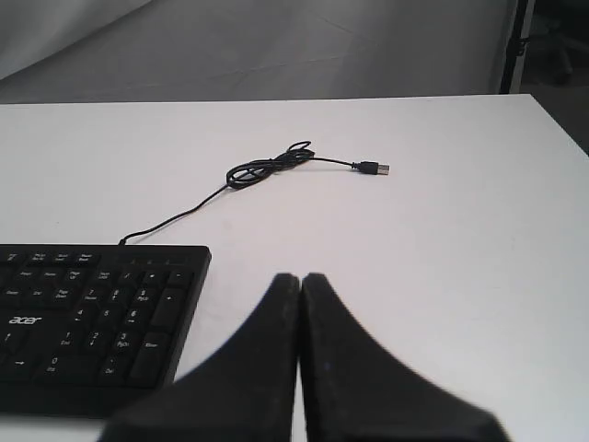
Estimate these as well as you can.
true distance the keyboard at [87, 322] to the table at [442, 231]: 30 cm.
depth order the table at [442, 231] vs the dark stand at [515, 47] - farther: The dark stand.
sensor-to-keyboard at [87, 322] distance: 31 cm.
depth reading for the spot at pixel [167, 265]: 35 cm.
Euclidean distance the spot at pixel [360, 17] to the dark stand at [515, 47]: 35 cm.
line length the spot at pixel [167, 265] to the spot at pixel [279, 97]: 84 cm.
